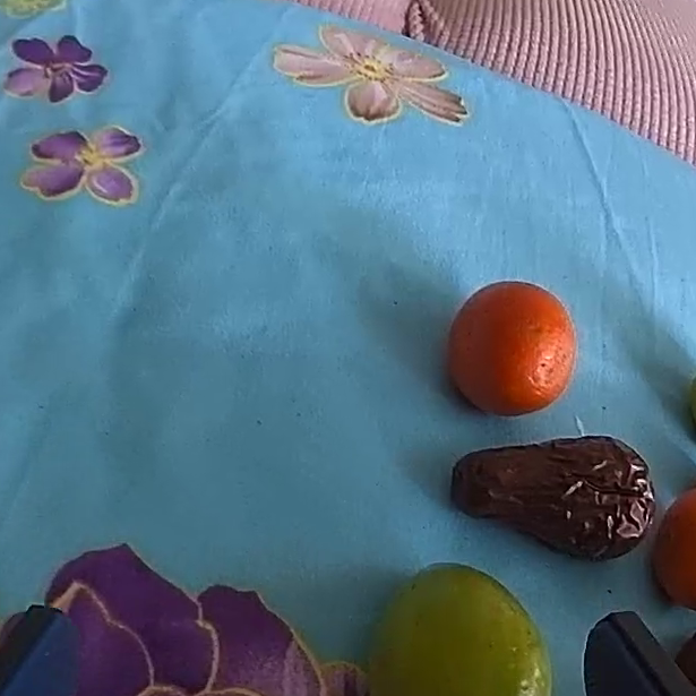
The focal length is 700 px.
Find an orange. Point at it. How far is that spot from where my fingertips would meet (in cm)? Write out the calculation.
Where the fingertips would meet: at (326, 600), depth ≈ 13.1 cm
Orange: at (514, 333), depth ≈ 18.4 cm
Ahead = object depth − fingertip depth = 18.4 − 13.1 = 5.3 cm
Right of the fingertips ≈ 5.1 cm
Down from the fingertips ≈ -5.8 cm
Total distance = √(ahead² + right² + down²) = √(5.3² + 5.1² + (-5.8)²) = 9.4 cm
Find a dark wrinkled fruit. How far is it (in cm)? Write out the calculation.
Pixel: (583, 497)
Edges: (552, 440), (552, 548)
Apparent span = 548 − 440 = 108 px
True span ≈ 2.8 cm
Distance = focal length × true span / apparent span = 700 × 2.8 / 108 = 18.1 cm
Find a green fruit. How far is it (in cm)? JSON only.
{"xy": [457, 670], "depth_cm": 12.7}
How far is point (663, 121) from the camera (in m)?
0.375
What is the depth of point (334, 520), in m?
0.170
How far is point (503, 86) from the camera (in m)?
0.309
